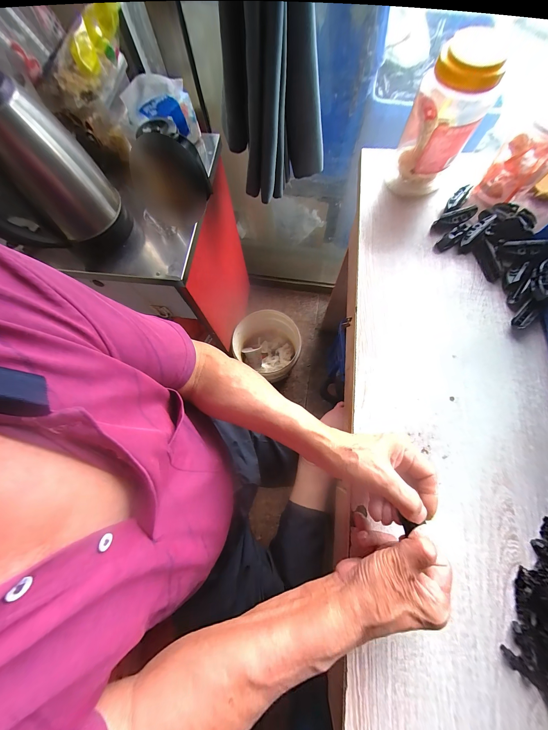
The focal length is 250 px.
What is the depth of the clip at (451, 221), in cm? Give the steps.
Edge pixels: (430, 230), (476, 207)
Real size: about 8.8 cm
Size in pixels = sqrt((476 - 430)^2 + (230 - 207)^2) = 51 px
Depth = focal length * real size / size in pixels = 250 * 8.8 / 51 = 43.1 cm
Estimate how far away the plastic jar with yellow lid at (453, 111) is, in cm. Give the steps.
Edge pixels: (495, 28), (394, 193)
Real size: about 29.6 cm
Size in pixels = sqrt((495 - 394)^2 + (193 - 28)^2) = 193 px
Depth = focal length * real size / size in pixels = 250 * 29.6 / 193 = 38.3 cm
